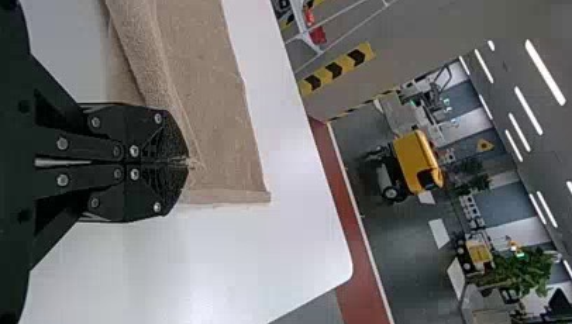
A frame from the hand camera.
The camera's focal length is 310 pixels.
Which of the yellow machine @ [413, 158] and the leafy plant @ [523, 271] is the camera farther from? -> The leafy plant
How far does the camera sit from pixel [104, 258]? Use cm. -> Roughly 24.4 cm
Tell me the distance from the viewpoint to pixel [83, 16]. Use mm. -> Roughly 312 mm
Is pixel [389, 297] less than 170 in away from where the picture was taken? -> Yes
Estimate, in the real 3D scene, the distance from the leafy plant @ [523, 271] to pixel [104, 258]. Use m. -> Roughly 9.055 m
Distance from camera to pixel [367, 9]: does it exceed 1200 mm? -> Yes
